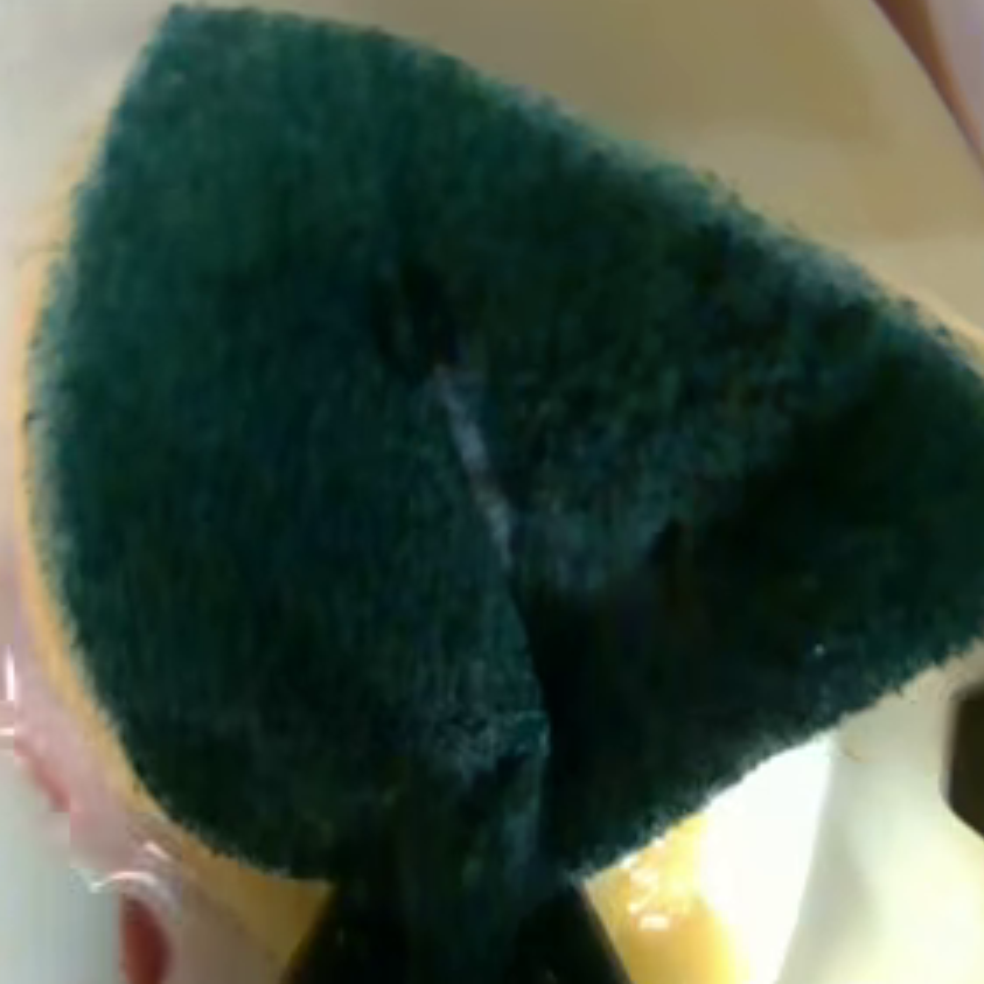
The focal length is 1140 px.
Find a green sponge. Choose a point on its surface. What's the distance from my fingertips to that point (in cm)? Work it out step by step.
Where the fingertips would meet: at (452, 894), depth ≈ 9.5 cm
Green sponge: at (537, 492), depth ≈ 8.6 cm
Ahead = object depth - fingertip depth = 8.6 - 9.5 = -0.9 cm
Right of the fingertips ≈ 0.6 cm
Down from the fingertips ≈ -3.4 cm
Distance = sqrt(ahead^2 + right^2 + down^2) = sqrt((-0.9)^2 + 0.6^2 + (-3.4)^2) = 3.6 cm
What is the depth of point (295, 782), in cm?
8.4
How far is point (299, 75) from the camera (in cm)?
8.1
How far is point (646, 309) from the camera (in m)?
0.084
